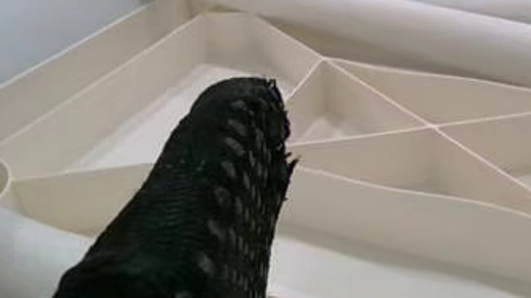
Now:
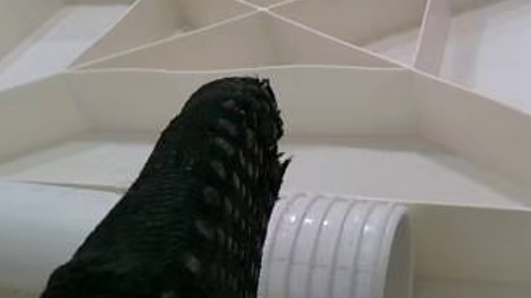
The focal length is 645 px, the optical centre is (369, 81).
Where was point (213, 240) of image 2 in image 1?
on the gripper
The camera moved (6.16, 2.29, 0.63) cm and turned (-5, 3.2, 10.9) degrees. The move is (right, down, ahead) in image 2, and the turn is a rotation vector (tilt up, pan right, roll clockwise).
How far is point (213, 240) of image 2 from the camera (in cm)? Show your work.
Same point in image 1: it moves with the camera, so can't triangulate
Depth by eye ≈ 6.6 cm
